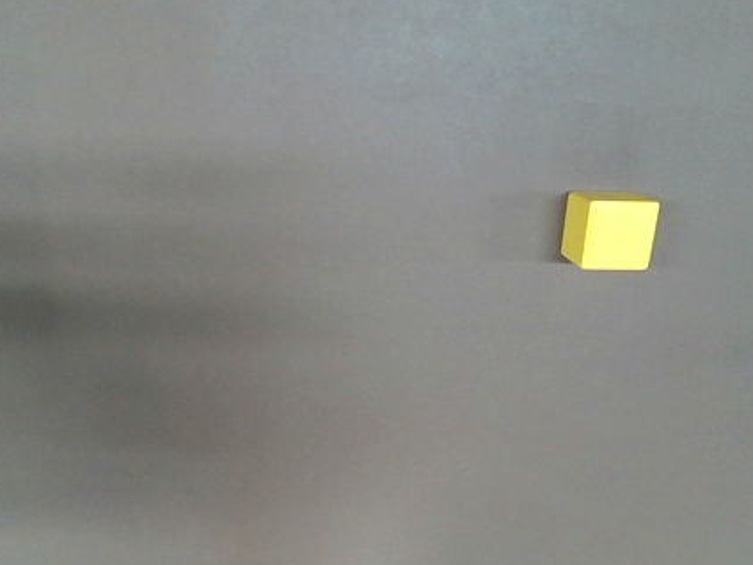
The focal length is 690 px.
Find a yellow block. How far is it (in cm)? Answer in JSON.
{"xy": [608, 230], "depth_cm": 48.9}
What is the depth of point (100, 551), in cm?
64.7
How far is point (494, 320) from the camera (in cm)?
56.2
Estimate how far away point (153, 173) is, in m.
0.522
